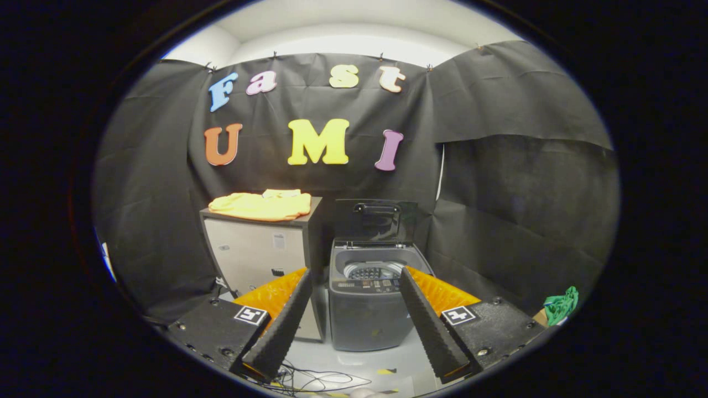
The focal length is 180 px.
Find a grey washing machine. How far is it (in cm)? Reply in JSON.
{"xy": [374, 249], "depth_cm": 71.8}
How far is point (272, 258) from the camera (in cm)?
47.0
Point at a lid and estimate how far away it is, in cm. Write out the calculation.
Position in the image: (374, 220)
Edges: (337, 221), (415, 221)
Size in pixels = 415 − 337 = 78 px
Actual size ≈ 33.7 cm
Distance = focal length × actual size / size in pixels = 180 × 33.7 / 78 = 77.8 cm
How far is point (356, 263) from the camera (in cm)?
73.1
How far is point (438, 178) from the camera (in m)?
1.031
